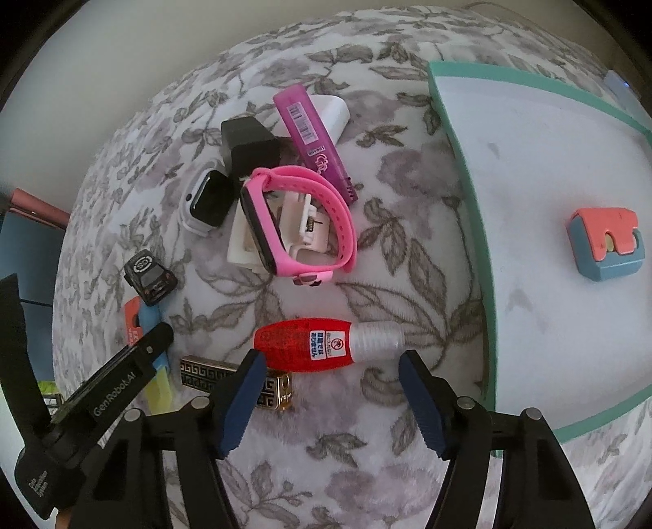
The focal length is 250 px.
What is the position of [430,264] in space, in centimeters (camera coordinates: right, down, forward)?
(5.4, -1.2, 12.6)

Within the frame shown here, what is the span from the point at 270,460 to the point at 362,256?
0.142 m

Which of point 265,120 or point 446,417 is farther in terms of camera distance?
point 265,120

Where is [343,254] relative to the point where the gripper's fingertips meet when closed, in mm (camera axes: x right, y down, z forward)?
(6, -53, 1)

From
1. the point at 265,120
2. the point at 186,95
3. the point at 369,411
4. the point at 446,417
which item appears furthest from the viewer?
the point at 186,95

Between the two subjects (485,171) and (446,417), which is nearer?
(446,417)

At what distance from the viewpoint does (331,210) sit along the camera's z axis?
13.2cm

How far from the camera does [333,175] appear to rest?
132 mm

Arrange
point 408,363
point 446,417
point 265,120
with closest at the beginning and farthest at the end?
1. point 446,417
2. point 408,363
3. point 265,120

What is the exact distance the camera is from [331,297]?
5.47 inches

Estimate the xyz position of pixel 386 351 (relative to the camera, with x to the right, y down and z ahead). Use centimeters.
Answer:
(2.8, 3.2, 11.9)

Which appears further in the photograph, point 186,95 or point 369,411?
point 186,95

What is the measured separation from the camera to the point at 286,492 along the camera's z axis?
12.5 centimetres

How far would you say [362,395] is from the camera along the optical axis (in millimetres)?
125

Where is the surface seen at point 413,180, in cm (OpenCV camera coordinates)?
(5.0, -6.4, 13.6)

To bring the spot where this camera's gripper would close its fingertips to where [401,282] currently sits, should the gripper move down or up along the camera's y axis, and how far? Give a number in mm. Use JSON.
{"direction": "up", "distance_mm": 39}

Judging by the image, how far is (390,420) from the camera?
0.118m

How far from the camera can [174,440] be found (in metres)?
0.052

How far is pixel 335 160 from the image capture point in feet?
0.422

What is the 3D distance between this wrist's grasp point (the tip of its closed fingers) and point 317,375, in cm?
1.6

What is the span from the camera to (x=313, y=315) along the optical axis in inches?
5.51

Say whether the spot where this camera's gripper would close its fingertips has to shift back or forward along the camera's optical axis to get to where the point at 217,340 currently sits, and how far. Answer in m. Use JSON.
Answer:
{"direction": "forward", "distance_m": 0.027}

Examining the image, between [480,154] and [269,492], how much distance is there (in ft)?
0.875

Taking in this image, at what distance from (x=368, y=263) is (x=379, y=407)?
0.079 metres

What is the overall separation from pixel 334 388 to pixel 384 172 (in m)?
0.131

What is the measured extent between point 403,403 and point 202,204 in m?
0.177

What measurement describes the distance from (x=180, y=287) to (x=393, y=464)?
0.195 metres
